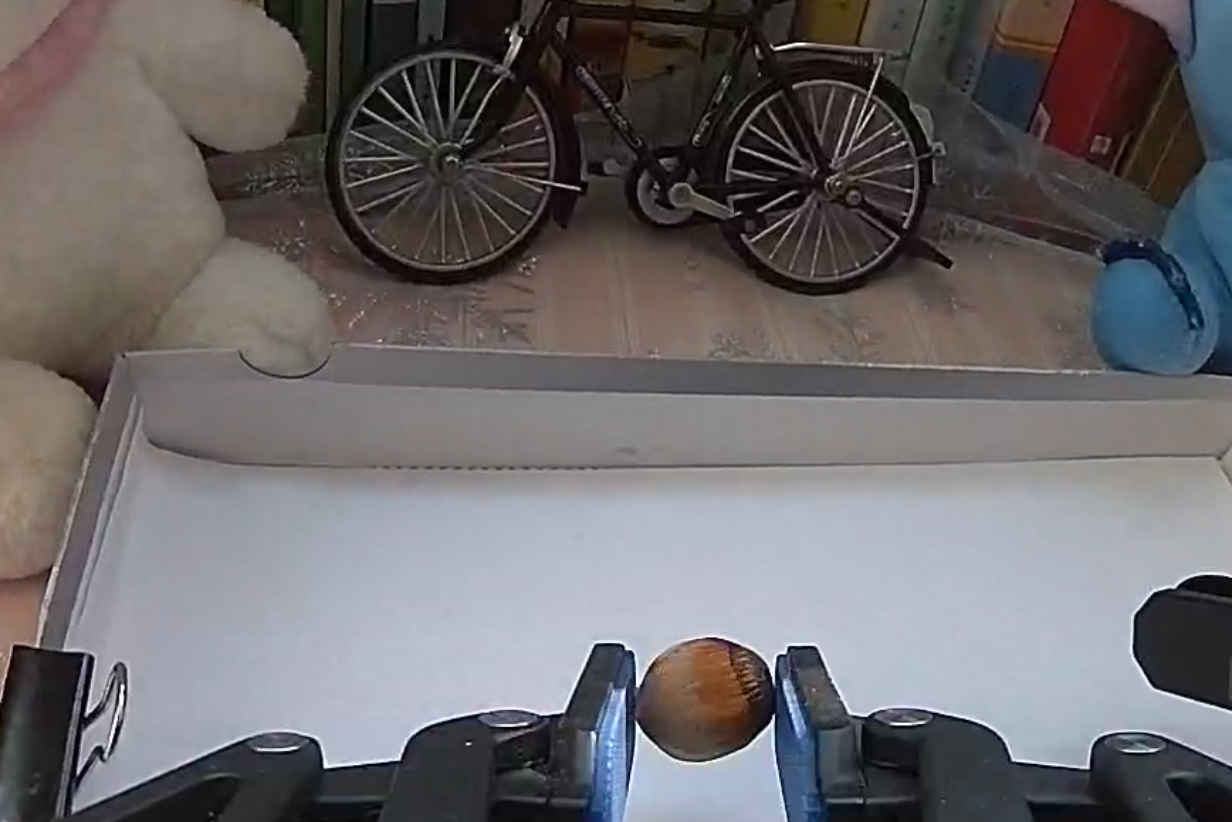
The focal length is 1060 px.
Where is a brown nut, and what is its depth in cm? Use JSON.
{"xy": [704, 696], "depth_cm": 15.2}
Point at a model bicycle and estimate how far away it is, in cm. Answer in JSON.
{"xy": [452, 158], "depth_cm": 28.1}
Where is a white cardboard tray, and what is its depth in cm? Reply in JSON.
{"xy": [374, 548], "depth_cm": 21.7}
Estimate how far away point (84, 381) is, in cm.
20.3
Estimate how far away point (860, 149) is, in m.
0.312
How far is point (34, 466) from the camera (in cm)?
17.9
